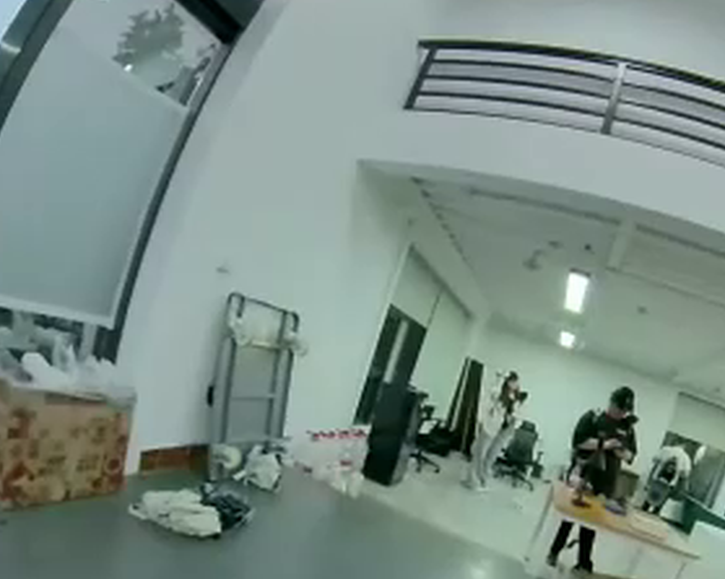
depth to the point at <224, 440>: 219 centimetres
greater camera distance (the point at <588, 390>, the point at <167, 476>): The point at <588, 390>
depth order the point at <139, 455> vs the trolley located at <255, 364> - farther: The trolley located at <255, 364>
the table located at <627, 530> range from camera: 168 centimetres
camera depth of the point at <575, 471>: 249 centimetres
